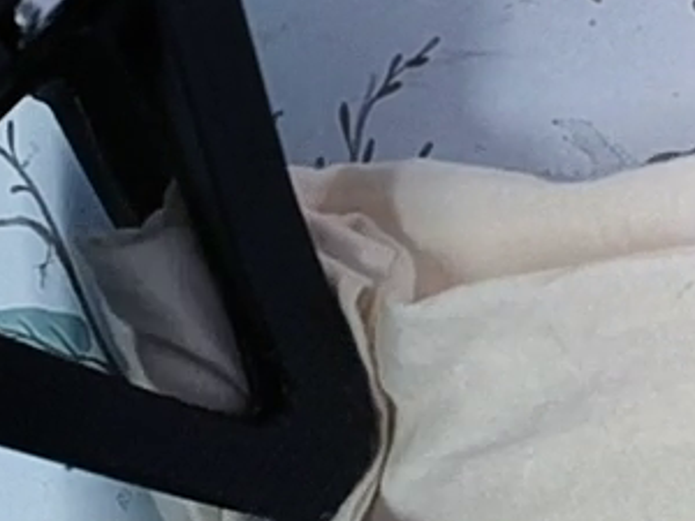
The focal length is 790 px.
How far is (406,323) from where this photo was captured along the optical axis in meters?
0.099

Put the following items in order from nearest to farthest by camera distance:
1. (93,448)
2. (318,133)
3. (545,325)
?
(93,448)
(545,325)
(318,133)

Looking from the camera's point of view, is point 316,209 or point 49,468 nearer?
point 316,209

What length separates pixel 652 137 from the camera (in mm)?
98

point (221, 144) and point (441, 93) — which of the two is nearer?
point (221, 144)

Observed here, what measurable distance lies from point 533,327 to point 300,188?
0.130ft

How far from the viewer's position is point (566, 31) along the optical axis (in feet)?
0.347

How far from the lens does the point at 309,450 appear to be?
89mm

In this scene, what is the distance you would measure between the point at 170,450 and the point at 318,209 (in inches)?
1.73

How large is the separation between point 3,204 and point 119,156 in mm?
67

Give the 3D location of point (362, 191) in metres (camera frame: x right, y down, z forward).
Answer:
(0.002, -0.010, 0.108)

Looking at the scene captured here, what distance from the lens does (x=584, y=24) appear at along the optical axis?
0.344 feet

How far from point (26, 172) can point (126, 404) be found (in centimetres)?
9.1

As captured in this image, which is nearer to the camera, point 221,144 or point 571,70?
point 221,144

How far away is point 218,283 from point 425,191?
0.107 ft

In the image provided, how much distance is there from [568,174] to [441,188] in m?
0.017

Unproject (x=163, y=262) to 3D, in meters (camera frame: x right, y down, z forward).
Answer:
(-0.021, 0.000, 0.088)

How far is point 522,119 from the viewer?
0.106 meters

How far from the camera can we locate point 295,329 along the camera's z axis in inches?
3.34

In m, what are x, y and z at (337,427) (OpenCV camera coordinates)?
(-0.001, 0.019, 0.091)

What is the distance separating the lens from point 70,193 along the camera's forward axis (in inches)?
5.49

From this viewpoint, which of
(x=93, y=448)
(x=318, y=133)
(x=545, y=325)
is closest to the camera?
(x=93, y=448)

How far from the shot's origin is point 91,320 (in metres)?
0.131
